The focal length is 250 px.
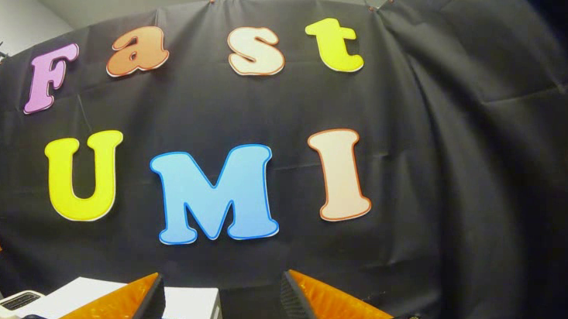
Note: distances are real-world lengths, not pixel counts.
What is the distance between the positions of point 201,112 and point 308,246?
55.2 centimetres

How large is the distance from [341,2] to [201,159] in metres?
0.972

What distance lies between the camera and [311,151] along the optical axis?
2.457ft

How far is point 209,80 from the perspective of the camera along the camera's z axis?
0.706 meters

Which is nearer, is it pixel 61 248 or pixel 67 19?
pixel 61 248

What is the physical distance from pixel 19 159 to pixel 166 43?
721 millimetres

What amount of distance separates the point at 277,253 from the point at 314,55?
0.744 metres

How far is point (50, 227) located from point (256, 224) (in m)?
0.687

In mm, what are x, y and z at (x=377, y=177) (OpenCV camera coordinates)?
(307, 61, 761)

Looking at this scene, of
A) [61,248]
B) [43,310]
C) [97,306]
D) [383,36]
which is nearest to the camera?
[97,306]

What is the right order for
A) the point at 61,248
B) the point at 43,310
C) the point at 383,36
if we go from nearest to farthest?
the point at 43,310, the point at 61,248, the point at 383,36

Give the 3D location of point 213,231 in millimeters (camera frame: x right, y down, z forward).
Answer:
(-194, 233, 659)

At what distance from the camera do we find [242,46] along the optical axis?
746mm

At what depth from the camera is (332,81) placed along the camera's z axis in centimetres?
80.0

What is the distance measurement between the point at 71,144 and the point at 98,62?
13.72 inches

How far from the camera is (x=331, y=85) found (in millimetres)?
796

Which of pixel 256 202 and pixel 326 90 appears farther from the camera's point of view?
pixel 326 90

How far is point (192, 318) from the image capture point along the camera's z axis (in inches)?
14.46

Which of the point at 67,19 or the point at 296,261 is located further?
the point at 67,19

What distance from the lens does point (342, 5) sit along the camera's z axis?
34.38 inches

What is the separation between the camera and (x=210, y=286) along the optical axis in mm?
625

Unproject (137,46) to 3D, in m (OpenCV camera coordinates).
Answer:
(-0.464, -0.454, 0.655)

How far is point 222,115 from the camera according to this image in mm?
702
